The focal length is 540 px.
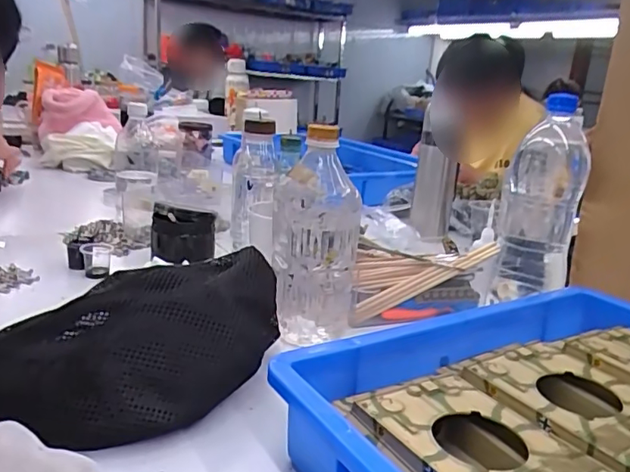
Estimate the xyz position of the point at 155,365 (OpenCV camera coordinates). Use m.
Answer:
(-0.110, 0.090, 0.374)

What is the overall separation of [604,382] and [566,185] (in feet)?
0.791

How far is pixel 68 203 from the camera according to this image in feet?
3.330

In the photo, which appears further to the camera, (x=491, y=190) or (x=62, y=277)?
(x=491, y=190)

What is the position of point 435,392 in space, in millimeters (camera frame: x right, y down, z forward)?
(82, 106, 366)

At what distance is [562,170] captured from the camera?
56.0 centimetres

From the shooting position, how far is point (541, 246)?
61.5 cm

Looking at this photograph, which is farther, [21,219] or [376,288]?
[21,219]

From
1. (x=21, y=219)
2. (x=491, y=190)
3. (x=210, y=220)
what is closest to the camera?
(x=210, y=220)

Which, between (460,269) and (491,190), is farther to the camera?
(491,190)

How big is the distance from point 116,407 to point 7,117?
60.71 inches

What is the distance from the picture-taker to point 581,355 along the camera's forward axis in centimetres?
44.1

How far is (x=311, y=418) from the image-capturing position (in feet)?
1.013

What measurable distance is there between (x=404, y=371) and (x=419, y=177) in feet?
1.990

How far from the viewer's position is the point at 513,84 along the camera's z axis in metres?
1.781

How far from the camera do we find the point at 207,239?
0.687 m

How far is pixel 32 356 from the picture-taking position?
0.377m

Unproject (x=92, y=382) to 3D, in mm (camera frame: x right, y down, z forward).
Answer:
(-149, 98, 362)

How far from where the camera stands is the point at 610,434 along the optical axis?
33.6cm

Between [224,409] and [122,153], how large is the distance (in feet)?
2.639

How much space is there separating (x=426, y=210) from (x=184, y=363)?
703mm

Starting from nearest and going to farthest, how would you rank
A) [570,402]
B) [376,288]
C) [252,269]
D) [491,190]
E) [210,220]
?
1. [570,402]
2. [252,269]
3. [376,288]
4. [210,220]
5. [491,190]

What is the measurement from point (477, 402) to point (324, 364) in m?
0.105
